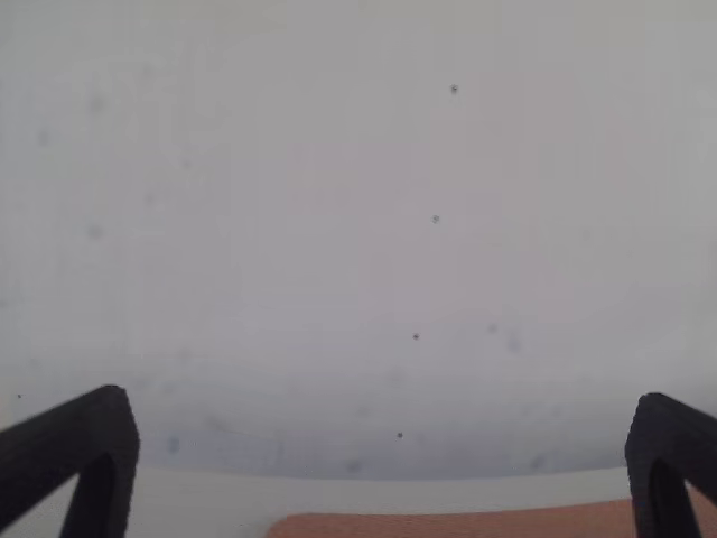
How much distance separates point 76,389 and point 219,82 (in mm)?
457

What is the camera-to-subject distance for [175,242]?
0.686 m

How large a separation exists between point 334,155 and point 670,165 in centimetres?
42.6

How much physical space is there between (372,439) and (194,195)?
39.7 centimetres

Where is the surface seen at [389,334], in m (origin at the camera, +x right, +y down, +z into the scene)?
(0.004, 0.067, 0.758)

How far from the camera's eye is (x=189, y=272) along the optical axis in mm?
701

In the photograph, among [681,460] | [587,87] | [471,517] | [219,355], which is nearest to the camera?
[681,460]

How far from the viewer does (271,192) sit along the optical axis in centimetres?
67.7

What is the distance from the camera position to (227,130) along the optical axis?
0.647 m

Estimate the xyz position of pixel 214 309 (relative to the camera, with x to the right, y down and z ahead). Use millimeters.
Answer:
(-207, 36, 721)

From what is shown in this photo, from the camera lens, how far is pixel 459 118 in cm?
66.8

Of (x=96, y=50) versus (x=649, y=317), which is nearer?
(x=96, y=50)

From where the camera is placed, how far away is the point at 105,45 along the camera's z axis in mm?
592

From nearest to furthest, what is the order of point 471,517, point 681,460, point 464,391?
point 681,460
point 471,517
point 464,391

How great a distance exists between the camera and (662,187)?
721 mm

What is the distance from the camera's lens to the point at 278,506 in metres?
0.452

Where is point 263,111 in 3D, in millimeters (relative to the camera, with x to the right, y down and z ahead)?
(-134, -184, 643)

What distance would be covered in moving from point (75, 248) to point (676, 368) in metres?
0.853

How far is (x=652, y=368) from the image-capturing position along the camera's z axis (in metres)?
0.825

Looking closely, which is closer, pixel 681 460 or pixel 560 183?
pixel 681 460

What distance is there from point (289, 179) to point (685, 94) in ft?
1.666

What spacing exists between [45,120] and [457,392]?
63.7 cm

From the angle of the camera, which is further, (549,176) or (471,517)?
(549,176)
